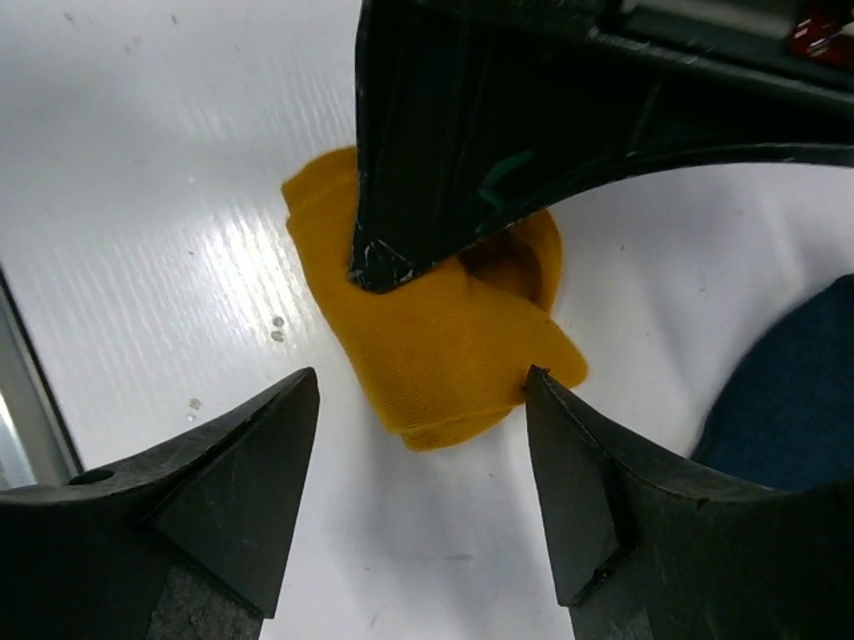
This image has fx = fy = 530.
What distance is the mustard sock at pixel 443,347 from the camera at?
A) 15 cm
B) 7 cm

A)

